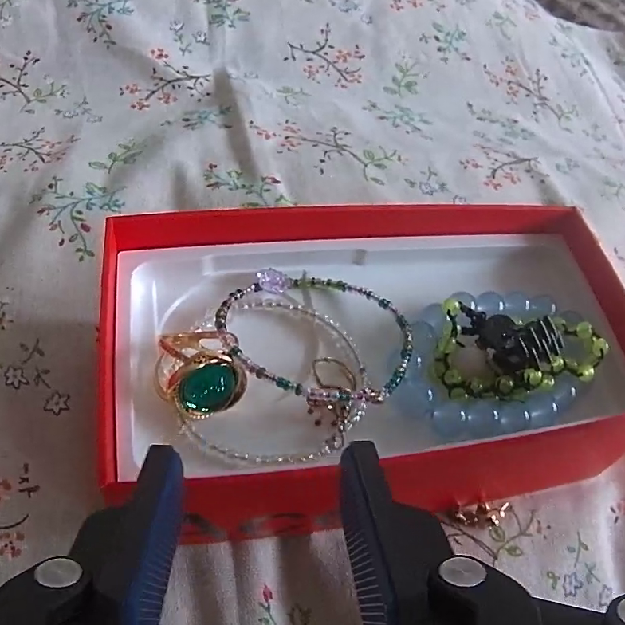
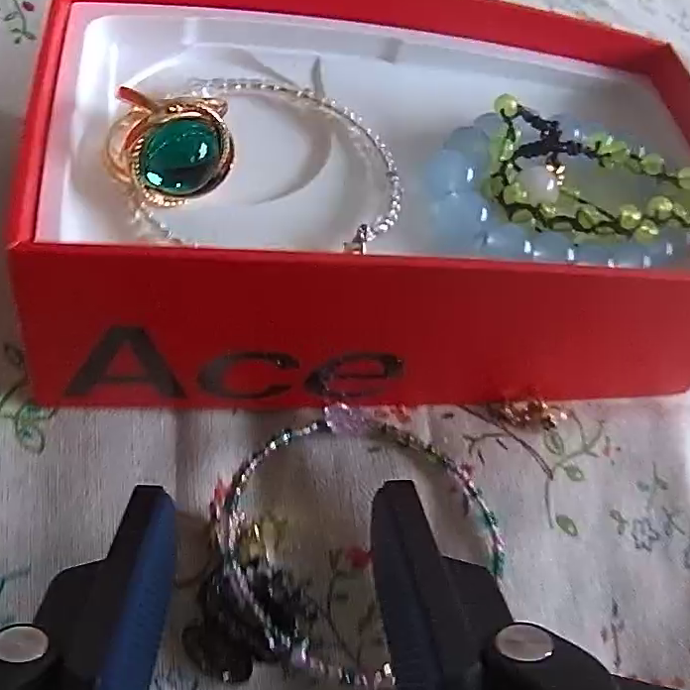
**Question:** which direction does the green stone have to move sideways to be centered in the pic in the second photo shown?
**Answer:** right

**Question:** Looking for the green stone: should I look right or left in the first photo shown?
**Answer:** left

